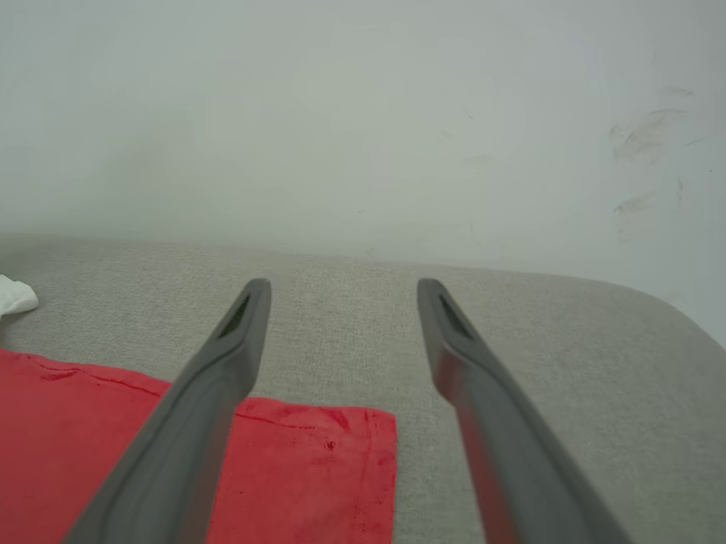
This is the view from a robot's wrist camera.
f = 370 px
Point x=224, y=276 and point x=382, y=146: which one is nearer to the camera?
=> That would be point x=224, y=276.
Tell me if point x=227, y=49 is beyond 30 cm from the camera.
=> yes
I need to know which of point x=333, y=520 and point x=615, y=395 is farther from the camera.
=> Point x=615, y=395 is more distant.
